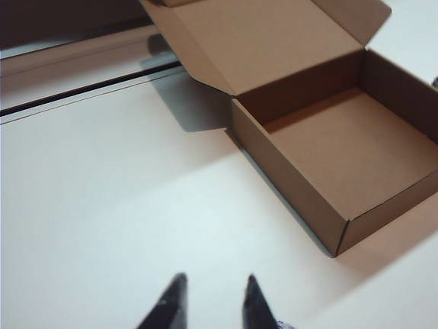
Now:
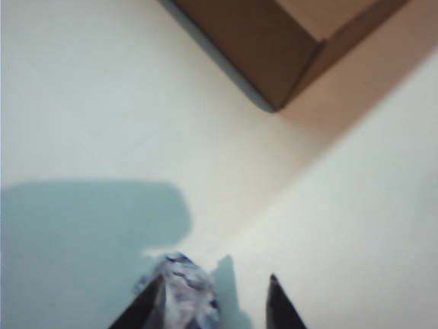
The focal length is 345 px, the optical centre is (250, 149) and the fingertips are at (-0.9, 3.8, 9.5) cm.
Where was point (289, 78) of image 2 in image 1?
[337, 237]
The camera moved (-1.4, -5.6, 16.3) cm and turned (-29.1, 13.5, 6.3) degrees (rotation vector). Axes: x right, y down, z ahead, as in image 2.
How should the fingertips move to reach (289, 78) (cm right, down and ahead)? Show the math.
Same point in image 1: (337, 237)
Lens distortion: small
With the camera's turn undone = (337, 237) rotated by (29.1, -13.5, -6.3) degrees = (252, 52)
Shift in x = 252 - 289 = -37 px
Pixels from centre = 252 - 250 = 2 px
Depth = (focal length × move right - pixels from centre × move ahead) / shift = (345 × (-1.4) - 2 × 16.3) / (-37) = (-483 - 32.6) / (-37) = -515.6 / (-37) = 13.9 cm
Right of the camera = (x - centre x) × depth / focal length = (289 - 250) × 13.9 / 345 = 1.6 cm
Down from the camera = (y - centre y) × depth / focal length = (78 - 149) × 13.9 / 345 = -2.9 cm
From the fingertips = (right, down, depth) - fingertips = (1.6, -2.9, 13.9) - (-0.9, 3.8, 9.5) = (2.5, -6.7, 4.4) cm
Is that point where the fingertips would close? no
